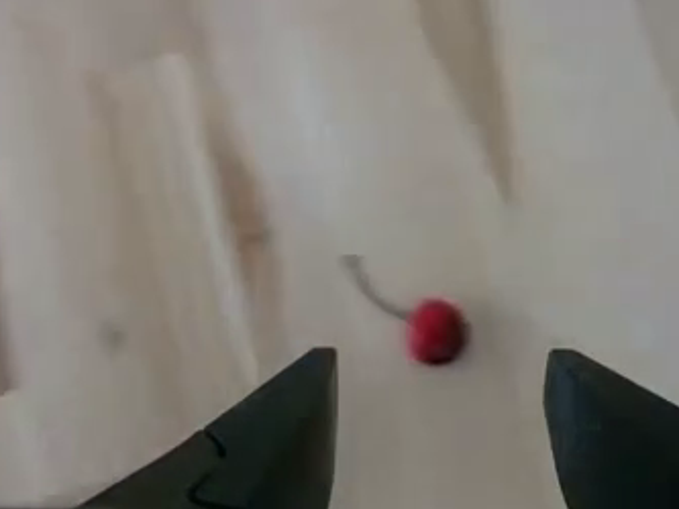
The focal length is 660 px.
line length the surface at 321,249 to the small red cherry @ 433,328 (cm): 5
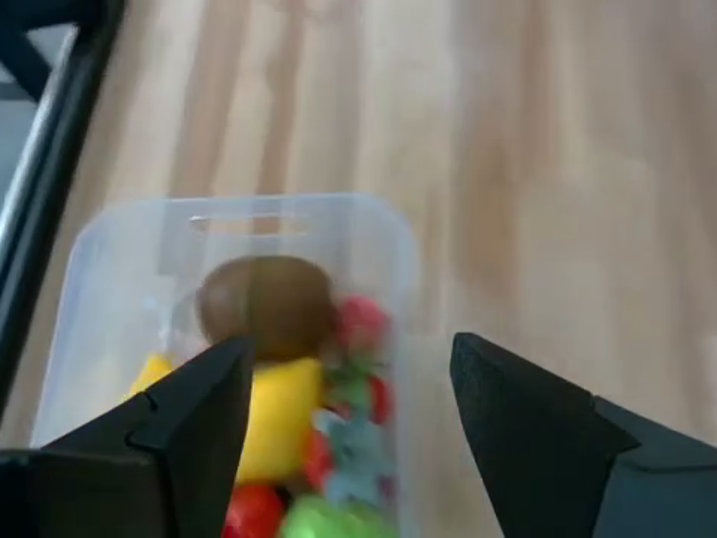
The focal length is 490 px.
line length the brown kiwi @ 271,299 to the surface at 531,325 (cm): 13
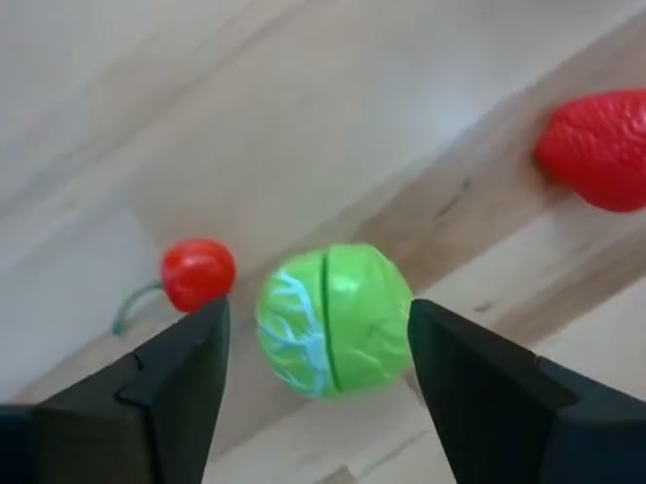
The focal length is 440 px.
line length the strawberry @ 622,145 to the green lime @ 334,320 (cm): 10
